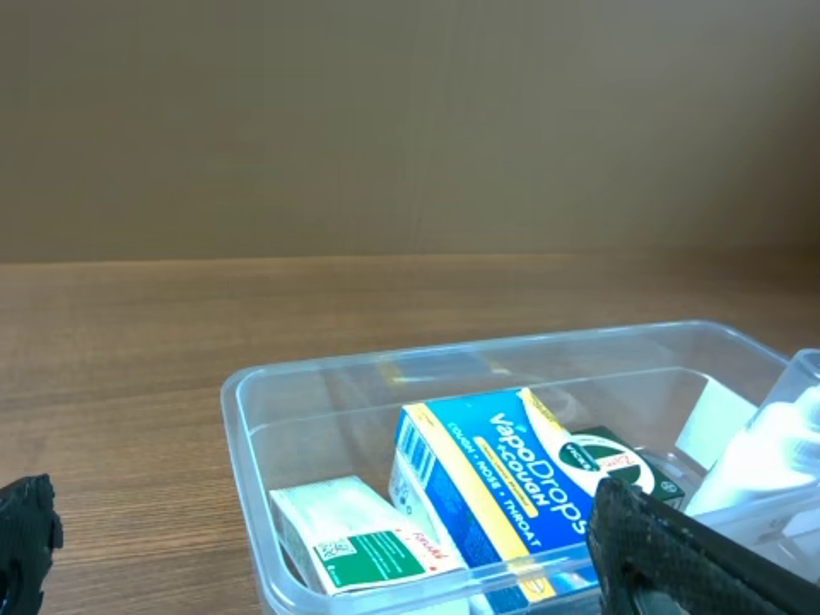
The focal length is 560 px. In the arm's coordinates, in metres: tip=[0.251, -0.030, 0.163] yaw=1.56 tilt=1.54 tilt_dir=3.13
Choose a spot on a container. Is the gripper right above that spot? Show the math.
Container: at (668, 381)
Where the gripper would land: below the image
Offset right in the image ≈ 0.228 m
Offset up in the image ≈ 0.224 m
Image right, in the arm's axes = (cos(yaw), sin(yaw)) = (cos(1.56), sin(1.56)) = (0.011, 1.000)
Image up, in the arm's axes = (-sin(yaw), cos(yaw)) = (-1.000, 0.011)
Move = offset right · image right + offset up · image up = 0.228 · (0.011, 1.000) + 0.224 · (-1.000, 0.011) = (-0.221, 0.230) m
New position = tip + move = (0.251, -0.030) + (-0.221, 0.230) = (0.030, 0.200) m
Length of the move = √((-0.221)² + 0.230²) = 0.319 m
Lined up (within 0.02 m)? 0.319 ≥ 0.02, so no
